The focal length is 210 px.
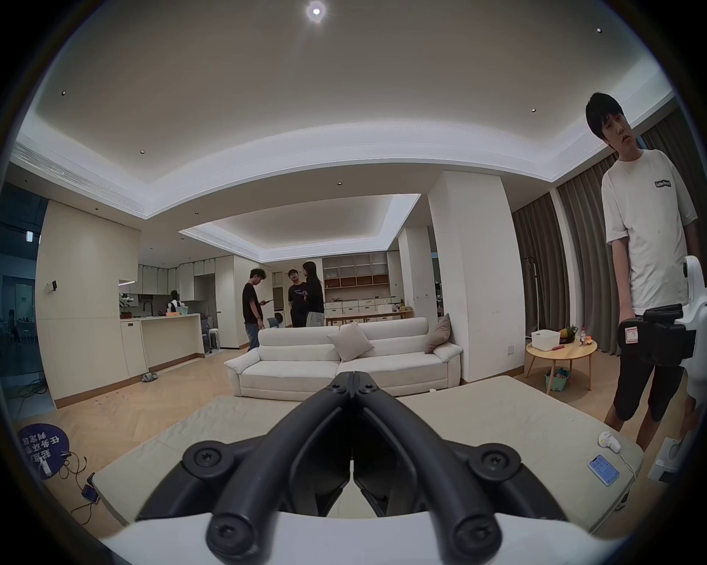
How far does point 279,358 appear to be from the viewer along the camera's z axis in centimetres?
254.1

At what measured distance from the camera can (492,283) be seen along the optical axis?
1.861 metres

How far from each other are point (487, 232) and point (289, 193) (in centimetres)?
228.0

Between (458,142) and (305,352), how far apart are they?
315.9 cm

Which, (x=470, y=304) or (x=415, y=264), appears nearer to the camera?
(x=470, y=304)

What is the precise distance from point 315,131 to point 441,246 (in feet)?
6.213

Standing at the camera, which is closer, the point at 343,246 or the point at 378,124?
the point at 378,124

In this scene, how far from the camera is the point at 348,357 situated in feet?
7.803

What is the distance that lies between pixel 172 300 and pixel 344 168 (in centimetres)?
572.9

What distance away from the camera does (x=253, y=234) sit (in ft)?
14.440

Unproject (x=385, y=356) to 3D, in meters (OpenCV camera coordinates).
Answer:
(0.377, 0.879, 2.376)

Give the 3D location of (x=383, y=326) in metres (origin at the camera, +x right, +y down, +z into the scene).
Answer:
(0.389, 0.562, 2.641)

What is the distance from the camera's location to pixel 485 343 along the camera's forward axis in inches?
71.94

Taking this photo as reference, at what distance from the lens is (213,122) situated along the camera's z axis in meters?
1.235

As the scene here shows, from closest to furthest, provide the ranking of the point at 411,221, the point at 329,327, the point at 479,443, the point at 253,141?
1. the point at 479,443
2. the point at 253,141
3. the point at 329,327
4. the point at 411,221

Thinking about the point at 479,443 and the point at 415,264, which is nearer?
the point at 479,443

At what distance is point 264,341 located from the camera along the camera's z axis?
267.8 cm

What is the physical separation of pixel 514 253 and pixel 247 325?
366.4cm

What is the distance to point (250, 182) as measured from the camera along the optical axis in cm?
187.4

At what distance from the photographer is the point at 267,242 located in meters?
5.157

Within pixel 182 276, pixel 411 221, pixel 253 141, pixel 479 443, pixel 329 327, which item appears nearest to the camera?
pixel 479 443

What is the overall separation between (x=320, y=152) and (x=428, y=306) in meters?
3.250

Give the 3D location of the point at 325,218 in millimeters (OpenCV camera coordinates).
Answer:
(-559, -1295, 4038)
